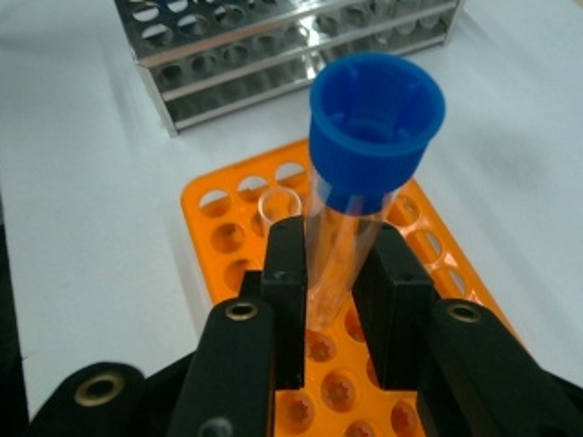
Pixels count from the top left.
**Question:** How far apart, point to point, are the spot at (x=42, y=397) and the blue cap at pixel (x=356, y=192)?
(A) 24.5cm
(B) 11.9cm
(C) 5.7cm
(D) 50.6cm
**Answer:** A

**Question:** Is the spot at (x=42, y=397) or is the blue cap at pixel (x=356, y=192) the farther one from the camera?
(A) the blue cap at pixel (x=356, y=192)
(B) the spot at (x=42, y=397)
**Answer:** B

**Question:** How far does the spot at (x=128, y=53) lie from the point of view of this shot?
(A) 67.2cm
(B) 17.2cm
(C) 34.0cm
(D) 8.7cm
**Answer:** C

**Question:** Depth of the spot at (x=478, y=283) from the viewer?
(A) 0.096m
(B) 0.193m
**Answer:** B

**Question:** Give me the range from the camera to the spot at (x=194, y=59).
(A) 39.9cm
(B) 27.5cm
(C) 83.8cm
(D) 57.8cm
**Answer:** B

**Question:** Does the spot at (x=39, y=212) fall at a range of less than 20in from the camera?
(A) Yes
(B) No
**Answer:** A

